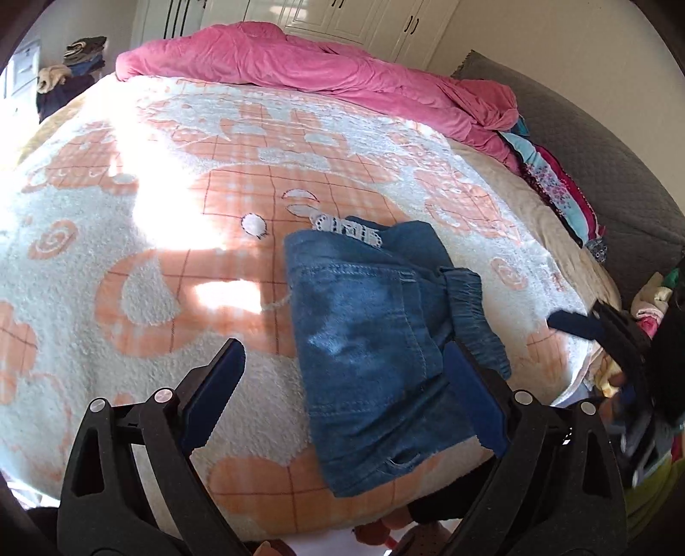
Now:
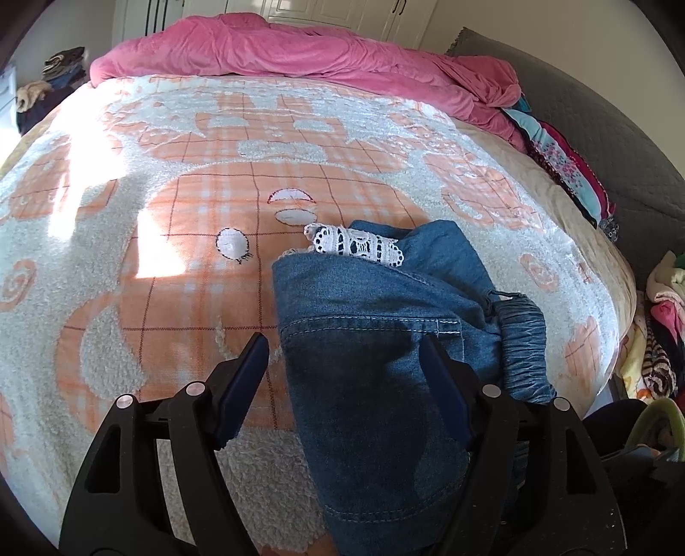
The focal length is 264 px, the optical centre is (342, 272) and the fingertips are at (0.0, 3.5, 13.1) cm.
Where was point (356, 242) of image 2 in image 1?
[346, 227]
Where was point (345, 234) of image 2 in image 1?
[338, 221]
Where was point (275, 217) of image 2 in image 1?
[287, 209]
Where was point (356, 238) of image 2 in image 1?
[346, 225]
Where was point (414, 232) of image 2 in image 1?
[393, 227]
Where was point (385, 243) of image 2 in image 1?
[368, 231]
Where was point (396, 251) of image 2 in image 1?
[376, 237]
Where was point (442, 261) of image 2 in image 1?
[412, 246]
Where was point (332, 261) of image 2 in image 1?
[327, 235]
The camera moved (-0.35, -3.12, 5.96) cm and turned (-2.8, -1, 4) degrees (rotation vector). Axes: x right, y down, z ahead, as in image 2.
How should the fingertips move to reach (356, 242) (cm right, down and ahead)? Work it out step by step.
Match in image 1: (346, 227)
Lens distortion: small
Without the rotation = (346, 227) rotated by (2.8, 1, -4) degrees = (347, 213)
Shift in y = 213 - 242 = -29 px
Pixels from centre = 213 - 272 = -59 px
Depth = (focal length × move down - pixels from centre × move ahead) / shift = (264 × (-3.12) - (-59) × 5.96) / (-29) = (-823.68 - (-351.64)) / (-29) = -472.04 / (-29) = 16.3 cm
Right of the camera = (x - centre x) × depth / focal length = (356 - 342) × 16.3 / 264 = 0.9 cm
Down from the camera = (y - centre y) × depth / focal length = (242 - 272) × 16.3 / 264 = -1.9 cm
Offset = (right, down, depth) - fingertips = (0.9, -1.9, 16.3) - (0.0, 3.5, 13.1) = (0.9, -5.4, 3.2) cm
Between the fingers? no
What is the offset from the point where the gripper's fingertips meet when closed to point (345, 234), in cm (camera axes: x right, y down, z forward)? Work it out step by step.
Match in image 1: (338, 221)
Lens distortion: small
Without the rotation = (338, 221) rotated by (2.8, 1, -4) degrees = (339, 208)
Shift in y = 208 - 234 = -26 px
Pixels from centre = 208 - 272 = -64 px
Depth = (focal length × move down - pixels from centre × move ahead) / shift = (264 × (-3.12) - (-64) × 5.96) / (-26) = (-823.68 - (-381.44)) / (-26) = -442.24 / (-26) = 17.0 cm
Right of the camera = (x - centre x) × depth / focal length = (345 - 342) × 17.0 / 264 = 0.2 cm
Down from the camera = (y - centre y) × depth / focal length = (234 - 272) × 17.0 / 264 = -2.4 cm
Offset = (right, down, depth) - fingertips = (0.2, -2.4, 17.0) - (0.0, 3.5, 13.1) = (0.2, -5.9, 3.9) cm
Between the fingers? no
